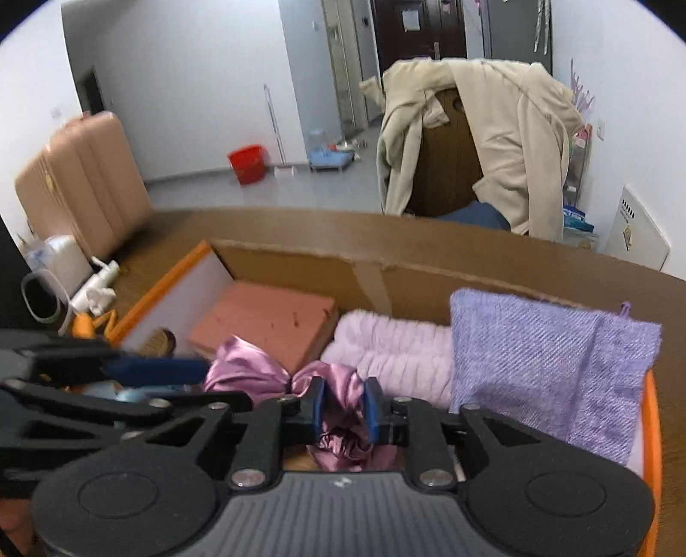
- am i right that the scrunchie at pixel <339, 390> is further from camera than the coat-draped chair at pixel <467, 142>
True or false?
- false
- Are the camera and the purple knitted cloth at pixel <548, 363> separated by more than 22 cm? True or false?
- false
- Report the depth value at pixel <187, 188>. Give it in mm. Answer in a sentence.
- The distance between the lens and pixel <187, 188> is 2862 mm.
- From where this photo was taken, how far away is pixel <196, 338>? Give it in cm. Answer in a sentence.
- Pixel <196, 338> is at a depth of 22.4 cm.
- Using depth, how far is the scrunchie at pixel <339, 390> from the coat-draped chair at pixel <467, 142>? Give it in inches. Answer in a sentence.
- Measured in 3D, the distance from the scrunchie at pixel <339, 390> to the coat-draped chair at pixel <467, 142> is 30.7 in.
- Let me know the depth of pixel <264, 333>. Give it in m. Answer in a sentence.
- Along the camera's viewing axis, pixel <264, 333> is 0.218 m out.
